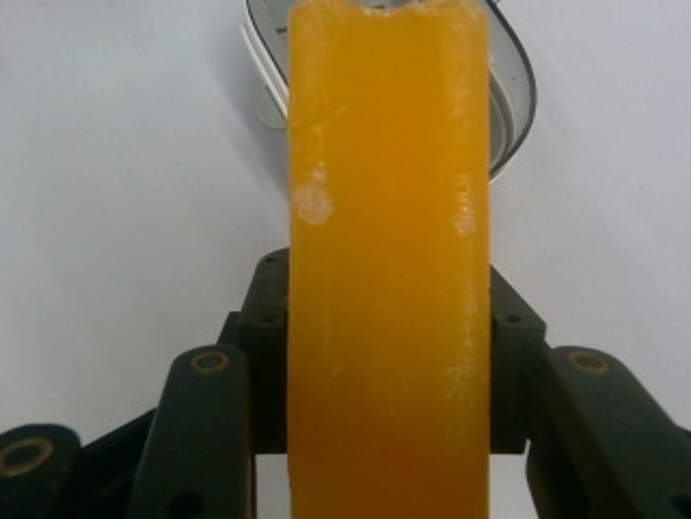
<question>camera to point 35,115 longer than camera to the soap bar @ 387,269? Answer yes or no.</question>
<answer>yes</answer>
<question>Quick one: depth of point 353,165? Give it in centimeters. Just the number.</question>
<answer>7.1</answer>
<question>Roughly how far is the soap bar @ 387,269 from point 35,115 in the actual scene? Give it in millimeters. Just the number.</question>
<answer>230</answer>
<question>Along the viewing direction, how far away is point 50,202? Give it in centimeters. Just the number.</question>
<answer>21.6</answer>
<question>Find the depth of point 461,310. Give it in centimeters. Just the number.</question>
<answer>7.1</answer>
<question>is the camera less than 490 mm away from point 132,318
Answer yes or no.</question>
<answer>yes</answer>
